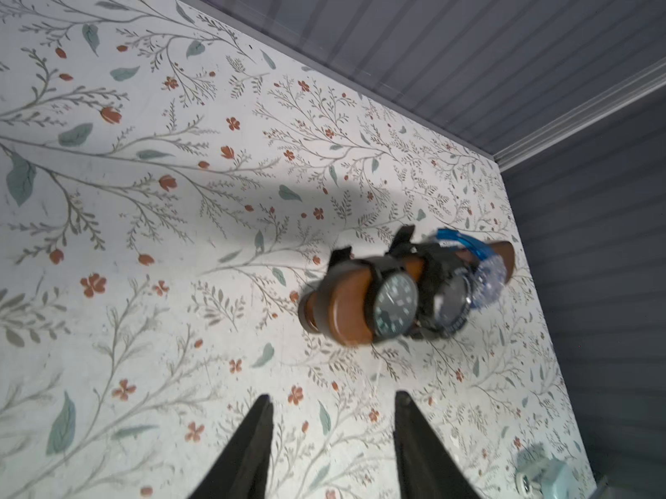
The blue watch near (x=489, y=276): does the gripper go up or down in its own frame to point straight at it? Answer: down
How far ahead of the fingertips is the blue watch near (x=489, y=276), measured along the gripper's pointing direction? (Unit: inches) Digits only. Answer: 5.1
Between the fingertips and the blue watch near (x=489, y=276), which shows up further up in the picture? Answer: the blue watch near (x=489, y=276)
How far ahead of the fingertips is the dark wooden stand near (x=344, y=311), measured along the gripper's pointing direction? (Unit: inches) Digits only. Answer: 2.4
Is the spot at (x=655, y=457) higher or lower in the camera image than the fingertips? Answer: lower
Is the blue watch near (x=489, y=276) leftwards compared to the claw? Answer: no
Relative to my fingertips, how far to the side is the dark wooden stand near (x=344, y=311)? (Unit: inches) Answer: right 0.3
